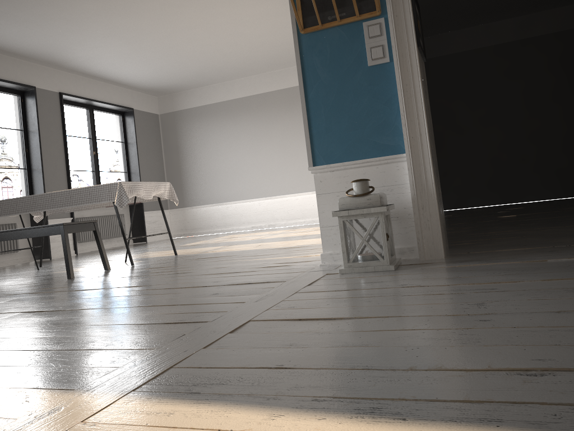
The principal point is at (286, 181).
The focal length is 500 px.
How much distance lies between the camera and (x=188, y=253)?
17.5ft

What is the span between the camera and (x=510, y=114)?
8.09m

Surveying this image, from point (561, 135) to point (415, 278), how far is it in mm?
6891

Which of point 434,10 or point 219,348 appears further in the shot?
point 434,10

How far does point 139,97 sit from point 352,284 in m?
8.66

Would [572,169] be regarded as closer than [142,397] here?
No

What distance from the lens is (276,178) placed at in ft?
31.3

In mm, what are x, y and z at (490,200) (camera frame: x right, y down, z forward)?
(3357, 314, 8192)

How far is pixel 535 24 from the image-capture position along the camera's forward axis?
796 cm

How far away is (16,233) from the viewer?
4245 mm

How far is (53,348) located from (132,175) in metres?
8.33

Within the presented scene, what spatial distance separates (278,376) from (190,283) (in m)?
1.85

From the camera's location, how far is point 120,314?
2.14 meters

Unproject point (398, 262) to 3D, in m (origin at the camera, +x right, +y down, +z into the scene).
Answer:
(0.59, 0.43, 2.63)

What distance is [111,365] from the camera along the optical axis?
1370mm

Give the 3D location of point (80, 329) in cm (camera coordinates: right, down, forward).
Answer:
(-79, 57, 191)

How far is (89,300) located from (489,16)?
7.49 meters

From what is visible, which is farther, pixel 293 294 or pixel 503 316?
pixel 293 294

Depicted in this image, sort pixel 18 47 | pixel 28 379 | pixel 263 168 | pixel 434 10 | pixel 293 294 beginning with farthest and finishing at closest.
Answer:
pixel 263 168
pixel 434 10
pixel 18 47
pixel 293 294
pixel 28 379

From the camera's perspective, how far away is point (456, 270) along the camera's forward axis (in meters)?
2.27

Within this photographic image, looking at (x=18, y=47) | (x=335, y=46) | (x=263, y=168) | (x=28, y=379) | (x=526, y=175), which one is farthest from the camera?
(x=263, y=168)

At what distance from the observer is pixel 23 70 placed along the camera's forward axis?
7.39m

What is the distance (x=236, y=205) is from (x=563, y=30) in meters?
6.41
